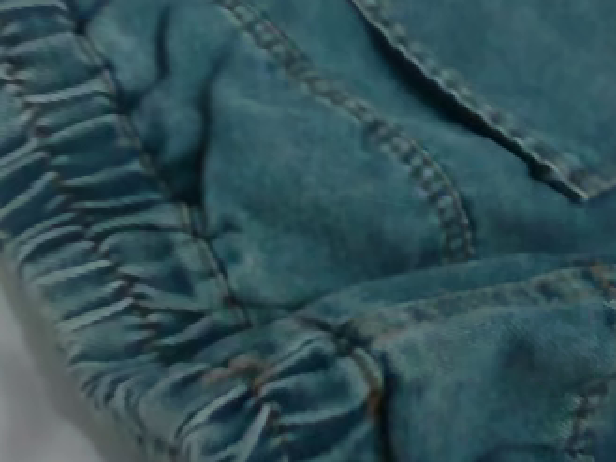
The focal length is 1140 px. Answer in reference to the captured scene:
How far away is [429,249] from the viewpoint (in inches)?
11.12

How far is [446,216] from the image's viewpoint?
0.285 meters

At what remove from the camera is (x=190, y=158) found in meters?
0.286

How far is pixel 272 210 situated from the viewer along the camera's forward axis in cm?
27.8

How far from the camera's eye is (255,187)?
0.280m

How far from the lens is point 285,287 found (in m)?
0.270

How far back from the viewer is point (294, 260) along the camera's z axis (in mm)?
274
